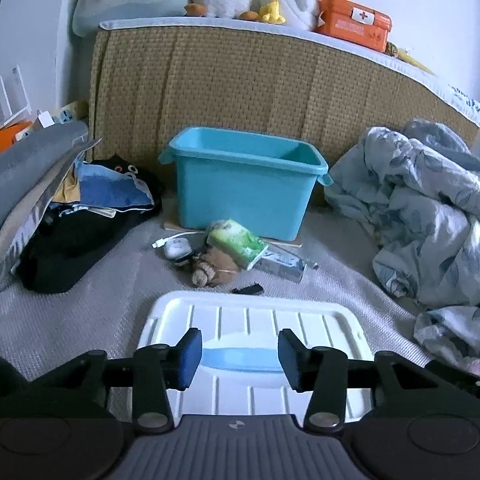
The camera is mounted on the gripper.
Looking at the picture, what's the actual width of the brown plush toy seen at (213,268) in cm?
Answer:
6.2 cm.
What is the distance between the teal bin seen at (257,180) and the brown plush toy seen at (213,268), measured point to point in cm?
Answer:
16.5 cm.
Ranking the teal bin and the brown plush toy seen at (213,268) by distance from the camera, which comes out farther?
Answer:
The teal bin.
